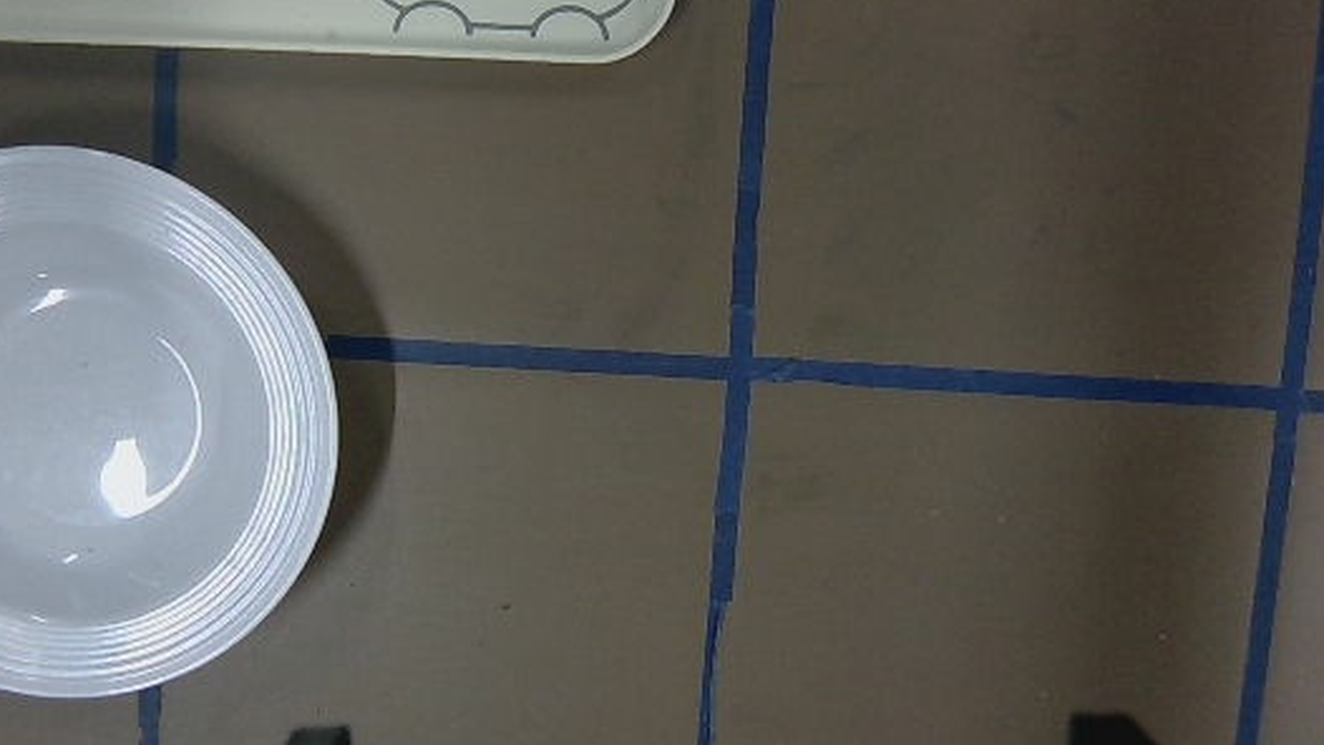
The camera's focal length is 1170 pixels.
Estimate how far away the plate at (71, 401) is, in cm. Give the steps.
Real span ≈ 22.3 cm
Edges: (71, 149), (71, 695)
Span in pixels = 695 - 149 = 546 px
Distance = focal length × real span / span in pixels = 1170 × 22.3 / 546 = 47.8 cm
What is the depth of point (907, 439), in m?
0.50
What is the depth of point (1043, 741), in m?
0.52
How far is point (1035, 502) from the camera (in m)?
0.51
